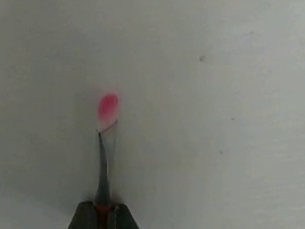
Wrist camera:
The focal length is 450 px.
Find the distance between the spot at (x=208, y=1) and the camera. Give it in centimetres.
10.5 cm
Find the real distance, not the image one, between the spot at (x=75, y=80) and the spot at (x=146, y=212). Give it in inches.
2.1 in
